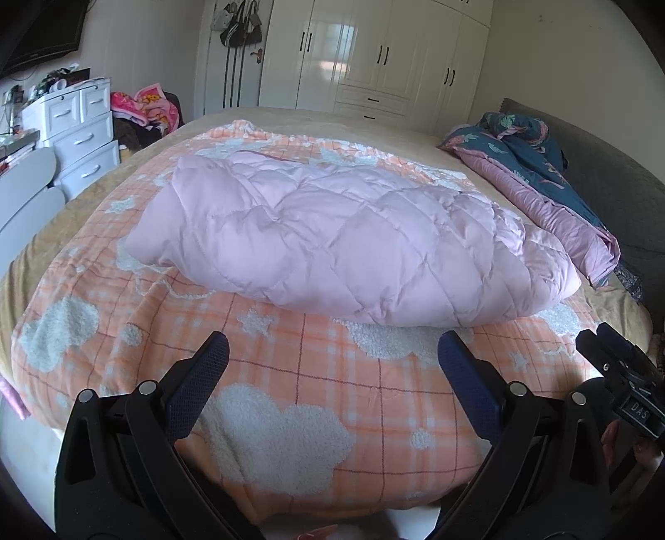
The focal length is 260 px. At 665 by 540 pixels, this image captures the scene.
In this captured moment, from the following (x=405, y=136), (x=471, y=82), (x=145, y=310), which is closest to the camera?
(x=145, y=310)

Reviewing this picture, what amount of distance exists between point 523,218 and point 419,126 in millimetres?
2288

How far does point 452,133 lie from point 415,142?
284mm

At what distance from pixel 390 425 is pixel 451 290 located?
0.14m

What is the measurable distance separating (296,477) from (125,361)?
0.542 ft

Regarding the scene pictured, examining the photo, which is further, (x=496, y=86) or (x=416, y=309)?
(x=496, y=86)

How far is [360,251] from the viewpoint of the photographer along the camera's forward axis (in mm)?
210

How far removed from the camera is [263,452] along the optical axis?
0.15 m

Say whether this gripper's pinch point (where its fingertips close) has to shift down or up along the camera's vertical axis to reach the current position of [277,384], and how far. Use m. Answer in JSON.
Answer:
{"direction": "down", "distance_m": 0.069}

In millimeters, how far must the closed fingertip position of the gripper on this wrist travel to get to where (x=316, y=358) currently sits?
112

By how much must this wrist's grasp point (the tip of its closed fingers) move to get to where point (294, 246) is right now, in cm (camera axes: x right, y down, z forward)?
(-2.9, -4.8, 6.6)

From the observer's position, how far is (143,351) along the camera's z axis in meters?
0.17

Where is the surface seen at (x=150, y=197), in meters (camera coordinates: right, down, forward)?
(-0.331, -0.122, 0.369)

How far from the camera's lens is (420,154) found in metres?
1.01

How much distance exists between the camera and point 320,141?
748 millimetres

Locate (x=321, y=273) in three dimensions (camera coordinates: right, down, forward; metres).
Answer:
(-0.009, 0.007, 0.201)

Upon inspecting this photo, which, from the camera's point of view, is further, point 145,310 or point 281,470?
point 145,310

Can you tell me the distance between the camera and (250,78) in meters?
2.36

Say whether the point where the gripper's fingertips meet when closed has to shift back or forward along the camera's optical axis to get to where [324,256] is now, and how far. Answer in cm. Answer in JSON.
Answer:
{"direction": "forward", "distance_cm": 7.1}

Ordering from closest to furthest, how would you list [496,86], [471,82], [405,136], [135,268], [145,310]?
[145,310]
[135,268]
[405,136]
[496,86]
[471,82]

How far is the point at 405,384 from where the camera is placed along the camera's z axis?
0.22 meters

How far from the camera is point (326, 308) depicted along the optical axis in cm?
22.2

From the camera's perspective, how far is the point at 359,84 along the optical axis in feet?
7.08

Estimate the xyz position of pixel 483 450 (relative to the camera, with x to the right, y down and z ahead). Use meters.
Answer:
(0.147, 0.181, 0.168)

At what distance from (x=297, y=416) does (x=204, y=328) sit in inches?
4.78

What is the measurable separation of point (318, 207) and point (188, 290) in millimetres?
169

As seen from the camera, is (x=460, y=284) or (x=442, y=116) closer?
(x=460, y=284)
